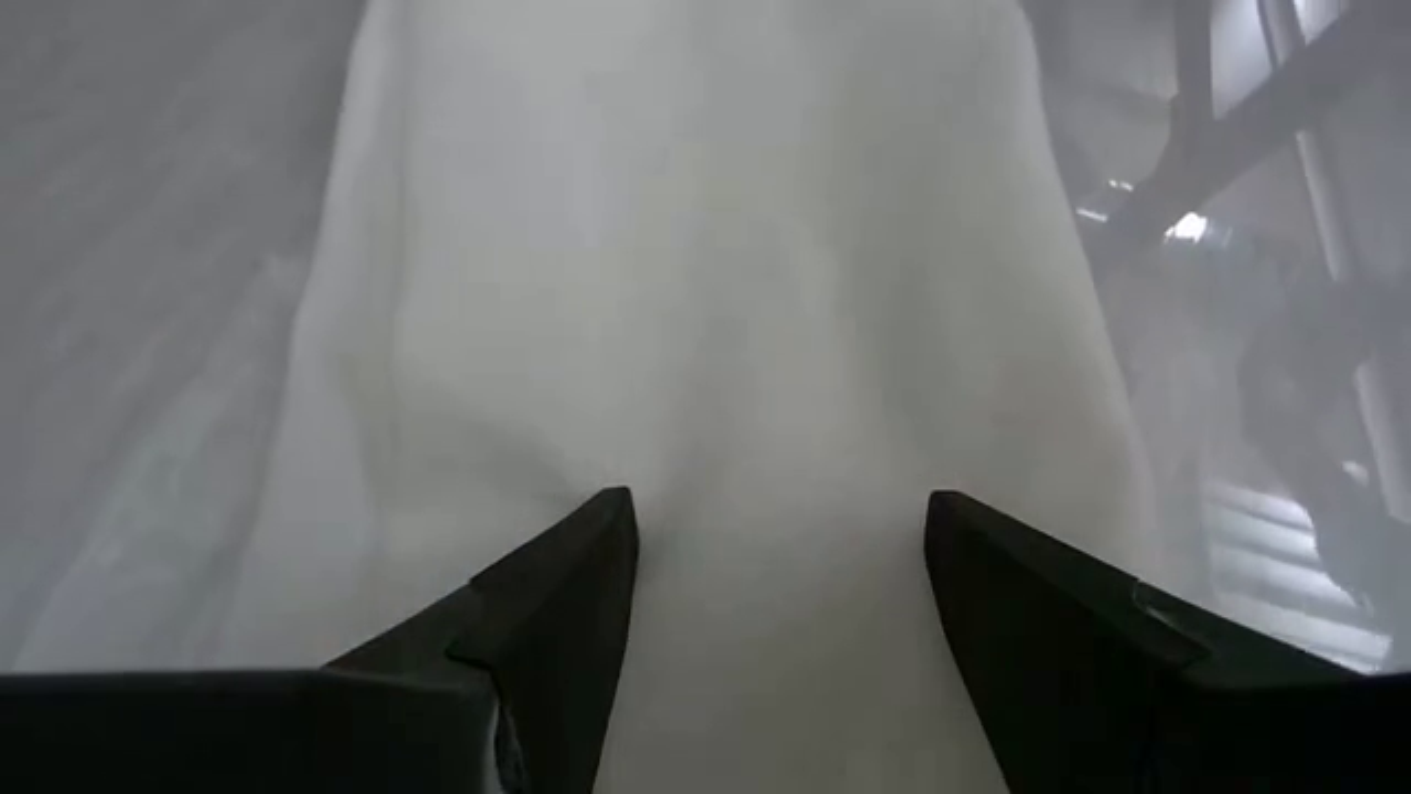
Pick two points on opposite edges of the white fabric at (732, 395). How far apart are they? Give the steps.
Real size ≈ 14.9 cm
Opposite edges: (287, 395), (1121, 395)
Size in pixels = 1121 - 287 = 834 px
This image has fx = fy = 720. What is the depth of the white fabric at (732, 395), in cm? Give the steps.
Depth = focal length × real size / size in pixels = 720 × 14.9 / 834 = 12.9 cm
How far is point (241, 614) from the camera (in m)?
0.102
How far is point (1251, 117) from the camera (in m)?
0.190
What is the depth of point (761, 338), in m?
0.132
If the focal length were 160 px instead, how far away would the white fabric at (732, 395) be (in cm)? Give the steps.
Depth = focal length × real size / size in pixels = 160 × 14.9 / 834 = 2.9 cm
